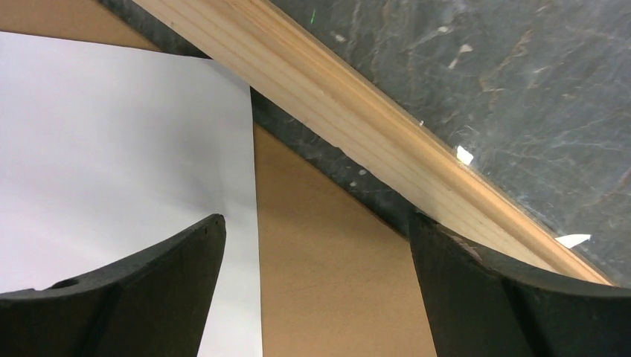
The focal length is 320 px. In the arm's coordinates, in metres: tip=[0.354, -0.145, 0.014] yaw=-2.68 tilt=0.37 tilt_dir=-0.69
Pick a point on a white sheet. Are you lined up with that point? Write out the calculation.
White sheet: pixel (128, 150)
Where the gripper would land: (317, 215)
Gap right in the picture ≈ -0.088 m
Gap up in the picture ≈ 0.028 m
Picture right, in the arm's axes = (cos(yaw), sin(yaw)) = (cos(-2.68), sin(-2.68)) = (-0.895, -0.445)
Picture up, in the arm's axes = (-sin(yaw), cos(yaw)) = (0.445, -0.895)
Move = gap right × picture right + gap up × picture up = -0.088 × (-0.895, -0.445) + 0.028 × (0.445, -0.895) = (0.091, 0.014) m
New position = tip + move = (0.354, -0.145) + (0.091, 0.014) = (0.445, -0.131) m
Length of the move = √(0.091² + 0.014²) = 0.092 m
Lined up (within 0.02 m)? 0.092 ≥ 0.02, so no
